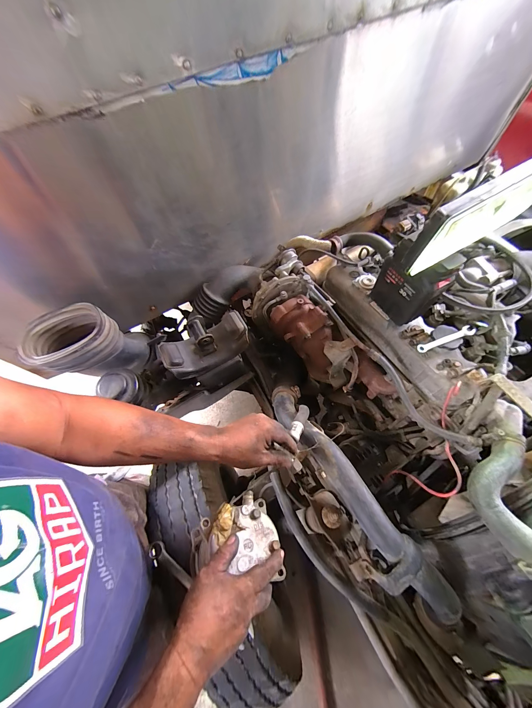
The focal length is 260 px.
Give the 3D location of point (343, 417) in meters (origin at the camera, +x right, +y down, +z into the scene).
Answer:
(0.225, 0.182, 0.752)

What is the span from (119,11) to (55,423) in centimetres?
63.9

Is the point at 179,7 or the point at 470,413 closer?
the point at 179,7

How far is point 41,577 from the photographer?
0.21m

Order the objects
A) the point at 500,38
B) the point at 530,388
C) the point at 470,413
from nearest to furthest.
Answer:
the point at 470,413
the point at 530,388
the point at 500,38

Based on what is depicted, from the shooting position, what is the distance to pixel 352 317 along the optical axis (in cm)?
69.4

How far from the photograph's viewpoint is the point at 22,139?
0.38 m

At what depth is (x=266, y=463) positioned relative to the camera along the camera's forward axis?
441mm

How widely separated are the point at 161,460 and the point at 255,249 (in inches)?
23.56

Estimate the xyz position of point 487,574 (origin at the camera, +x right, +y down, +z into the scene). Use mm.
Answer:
(396, 396, 465)

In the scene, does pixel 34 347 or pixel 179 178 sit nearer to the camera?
pixel 179 178

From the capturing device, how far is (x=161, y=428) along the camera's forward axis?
411mm

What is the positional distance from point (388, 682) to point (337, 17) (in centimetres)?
176.3

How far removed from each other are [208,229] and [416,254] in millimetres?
472

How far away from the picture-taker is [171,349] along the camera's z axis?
0.57 meters

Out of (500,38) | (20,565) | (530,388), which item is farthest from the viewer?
(500,38)

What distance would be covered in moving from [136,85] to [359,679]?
1750 millimetres

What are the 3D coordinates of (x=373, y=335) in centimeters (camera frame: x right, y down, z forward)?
(27.0, -4.7, 65.3)

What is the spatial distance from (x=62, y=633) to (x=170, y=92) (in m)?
0.68

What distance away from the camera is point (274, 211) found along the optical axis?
69.0 centimetres

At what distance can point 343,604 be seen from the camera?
3.529 ft

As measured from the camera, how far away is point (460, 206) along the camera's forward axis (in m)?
0.31

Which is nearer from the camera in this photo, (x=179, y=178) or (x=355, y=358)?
(x=179, y=178)
